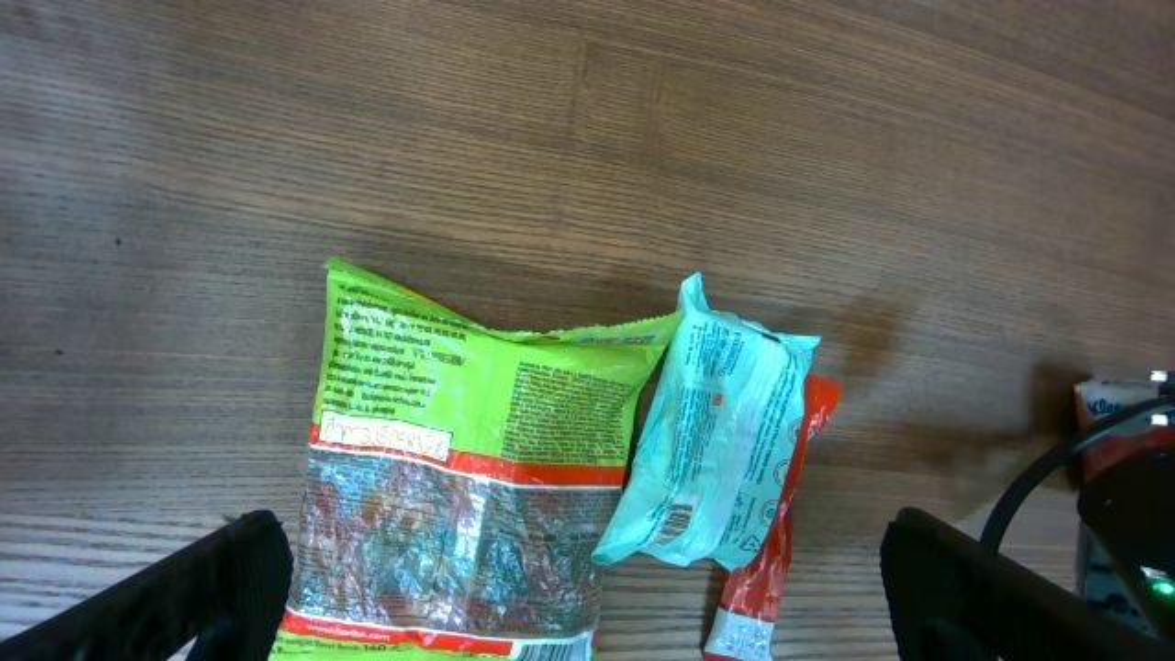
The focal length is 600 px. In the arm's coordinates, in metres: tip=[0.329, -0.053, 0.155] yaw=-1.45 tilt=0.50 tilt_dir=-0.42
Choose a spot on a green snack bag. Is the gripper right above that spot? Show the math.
Green snack bag: at (470, 430)
Spot straight below the gripper: (491, 406)
Gap right in the image ~ -0.007 m
Gap up in the image ~ -0.009 m
Image right, in the arm's axes = (cos(yaw), sin(yaw)) = (cos(-1.45), sin(-1.45)) = (0.121, -0.993)
Image up, in the arm's axes = (-sin(yaw), cos(yaw)) = (0.993, 0.121)
Move = gap right * image right + gap up * image up = -0.007 * (0.121, -0.993) + (-0.009) * (0.993, 0.121) = (-0.010, 0.006) m
New position = tip + move = (0.329, -0.053) + (-0.010, 0.006) = (0.319, -0.047) m
Distance to move = sqrt((-0.010)**2 + 0.006**2) = 0.012 m
Lined up (within 0.02 m)? 0.012 < 0.02, so yes
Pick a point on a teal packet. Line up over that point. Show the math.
Teal packet: at (694, 513)
Spot straight below the gripper: (491, 406)
Gap right in the image ~ 0.084 m
Gap up in the image ~ -0.046 m
Image right, in the arm's axes = (cos(yaw), sin(yaw)) = (cos(-1.45), sin(-1.45)) = (0.121, -0.993)
Image up, in the arm's axes = (-sin(yaw), cos(yaw)) = (0.993, 0.121)
Move = gap right * image right + gap up * image up = 0.084 * (0.121, -0.993) + (-0.046) * (0.993, 0.121) = (-0.036, -0.089) m
New position = tip + move = (0.329, -0.053) + (-0.036, -0.089) = (0.293, -0.142) m
Distance to move = sqrt((-0.036)**2 + (-0.089)**2) = 0.096 m
Lined up before the move (within 0.02 m)? 0.096 >= 0.02, so no
